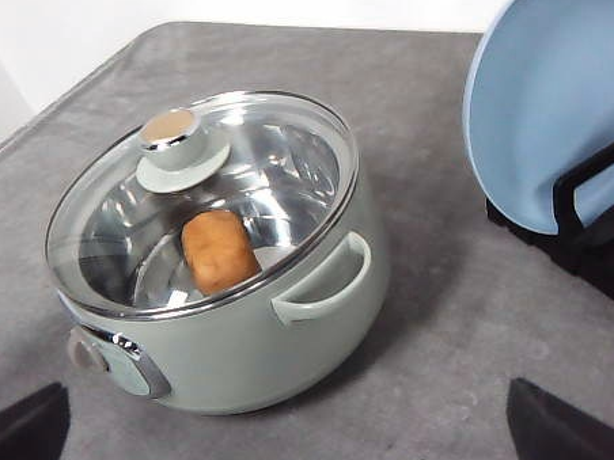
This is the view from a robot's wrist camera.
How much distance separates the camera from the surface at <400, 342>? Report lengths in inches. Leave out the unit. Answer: 18.6
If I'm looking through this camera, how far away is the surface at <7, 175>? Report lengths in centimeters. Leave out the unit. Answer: 82.7
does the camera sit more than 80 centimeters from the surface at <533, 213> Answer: no
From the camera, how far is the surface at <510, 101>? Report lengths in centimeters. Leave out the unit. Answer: 46.1
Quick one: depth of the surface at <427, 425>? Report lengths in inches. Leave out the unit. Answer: 16.4
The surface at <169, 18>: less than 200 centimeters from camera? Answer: yes
